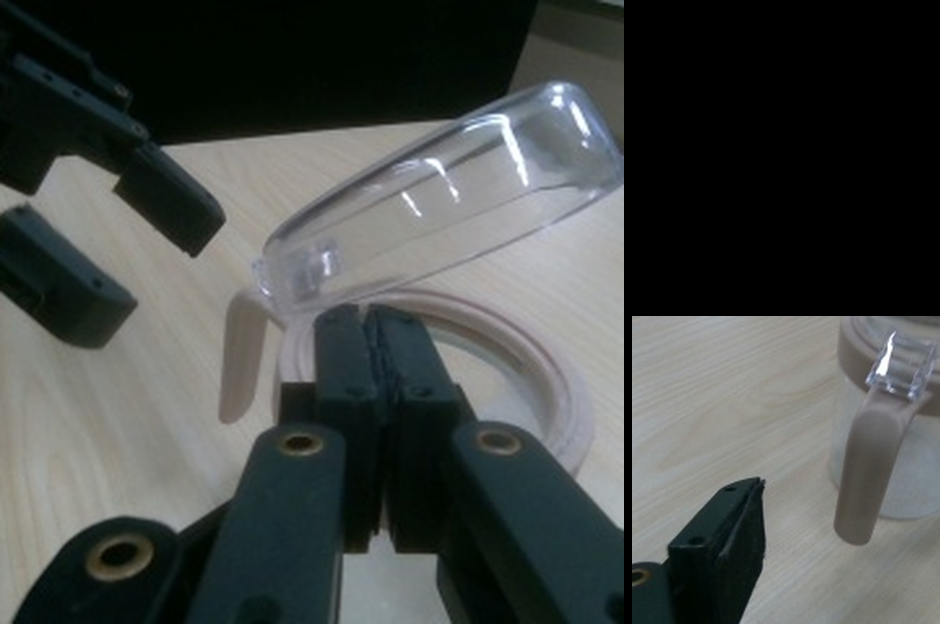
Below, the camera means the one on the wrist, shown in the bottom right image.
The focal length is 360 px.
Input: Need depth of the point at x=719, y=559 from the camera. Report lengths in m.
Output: 0.072 m
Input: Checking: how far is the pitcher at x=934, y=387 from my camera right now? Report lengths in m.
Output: 0.119 m
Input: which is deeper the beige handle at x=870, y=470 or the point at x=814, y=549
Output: the point at x=814, y=549
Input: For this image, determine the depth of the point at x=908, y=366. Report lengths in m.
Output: 0.117 m
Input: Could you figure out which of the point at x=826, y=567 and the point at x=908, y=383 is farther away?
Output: the point at x=826, y=567
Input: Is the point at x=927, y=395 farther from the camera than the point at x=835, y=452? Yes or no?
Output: no
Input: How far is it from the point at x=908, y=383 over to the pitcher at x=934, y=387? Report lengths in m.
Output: 0.011 m
